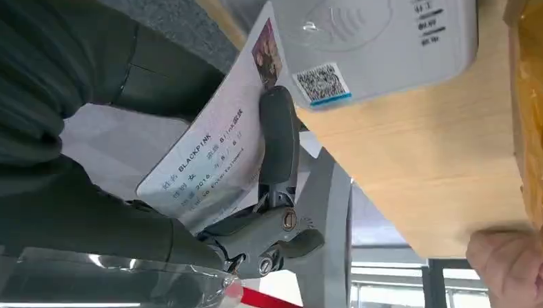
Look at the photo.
Operator: How far is the spot at (493, 128) from where the picture was taken, in millimeters?
Robot: approx. 202mm
Operator: The spot at (383, 45) or the spot at (375, 234): which one is nearer the camera?
Robot: the spot at (383, 45)
Operator: The spot at (511, 129) is how far from the camera, in millimeters?
Robot: approx. 200mm
Operator: Is the separation between the spot at (448, 157) and the camera under 140mm? (Y/N)
Robot: N
Operator: Identify whichever of the spot at (383, 48) and the spot at (506, 268) lies farther from the camera.
Robot: the spot at (506, 268)
